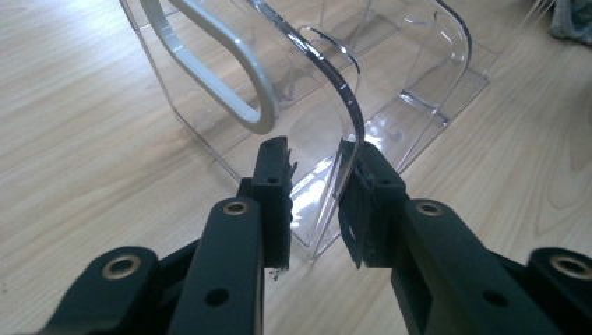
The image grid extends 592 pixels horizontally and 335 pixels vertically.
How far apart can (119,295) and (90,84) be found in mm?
257

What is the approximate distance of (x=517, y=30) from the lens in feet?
1.037

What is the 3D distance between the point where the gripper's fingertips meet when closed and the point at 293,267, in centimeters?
9.5

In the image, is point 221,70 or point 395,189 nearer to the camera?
point 395,189

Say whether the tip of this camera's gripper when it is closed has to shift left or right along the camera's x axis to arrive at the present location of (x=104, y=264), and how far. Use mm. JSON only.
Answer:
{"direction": "left", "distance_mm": 48}

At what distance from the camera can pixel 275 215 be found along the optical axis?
0.083m

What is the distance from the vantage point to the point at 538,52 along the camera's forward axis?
300 mm

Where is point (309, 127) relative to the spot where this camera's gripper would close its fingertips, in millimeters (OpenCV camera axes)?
(0, -33, 125)

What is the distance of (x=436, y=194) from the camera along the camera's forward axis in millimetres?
216

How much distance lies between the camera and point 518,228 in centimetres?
20.6

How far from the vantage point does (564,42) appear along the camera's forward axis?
309 millimetres

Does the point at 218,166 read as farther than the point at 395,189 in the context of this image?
Yes

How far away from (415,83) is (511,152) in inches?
3.77

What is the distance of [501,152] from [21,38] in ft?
1.390

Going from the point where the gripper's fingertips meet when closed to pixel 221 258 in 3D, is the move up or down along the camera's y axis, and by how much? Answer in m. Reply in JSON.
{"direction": "down", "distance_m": 0.016}

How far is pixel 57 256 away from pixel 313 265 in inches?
6.09

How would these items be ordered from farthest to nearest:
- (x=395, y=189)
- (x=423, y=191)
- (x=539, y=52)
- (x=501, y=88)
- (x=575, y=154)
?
(x=539, y=52)
(x=501, y=88)
(x=575, y=154)
(x=423, y=191)
(x=395, y=189)

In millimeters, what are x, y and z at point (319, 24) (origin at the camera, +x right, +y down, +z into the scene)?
(23, -145, 306)

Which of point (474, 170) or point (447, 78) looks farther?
point (447, 78)

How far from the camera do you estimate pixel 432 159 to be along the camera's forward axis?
0.230 metres

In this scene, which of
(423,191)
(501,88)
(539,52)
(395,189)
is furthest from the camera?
(539,52)

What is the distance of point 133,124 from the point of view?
23.2 centimetres

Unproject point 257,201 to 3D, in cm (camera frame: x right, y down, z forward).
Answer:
(-1.0, 0.9, 8.1)

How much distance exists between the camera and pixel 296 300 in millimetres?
177

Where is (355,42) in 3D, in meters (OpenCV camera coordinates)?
(0.058, -0.122, 0.294)

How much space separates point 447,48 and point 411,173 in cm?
15.5

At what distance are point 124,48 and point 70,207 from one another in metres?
0.155
